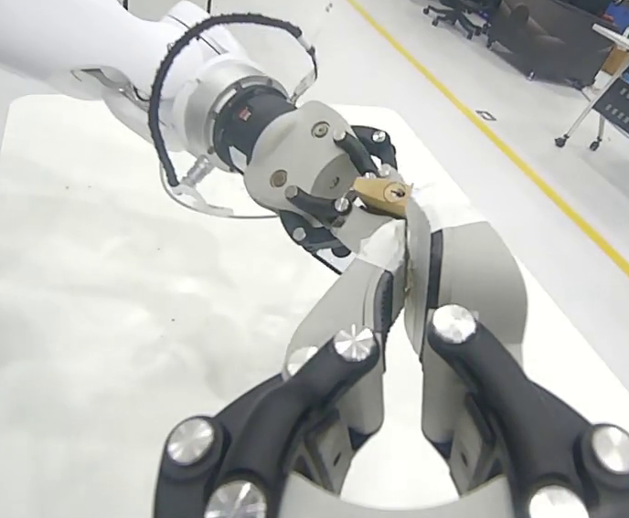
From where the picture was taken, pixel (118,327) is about 0.410 metres away.
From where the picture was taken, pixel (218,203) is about 0.546 metres away.
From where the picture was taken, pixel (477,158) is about 2.313 metres away.
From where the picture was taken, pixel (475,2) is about 4.407 metres away.
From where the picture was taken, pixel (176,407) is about 0.371 metres away.
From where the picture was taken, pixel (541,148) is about 2.643 metres away.
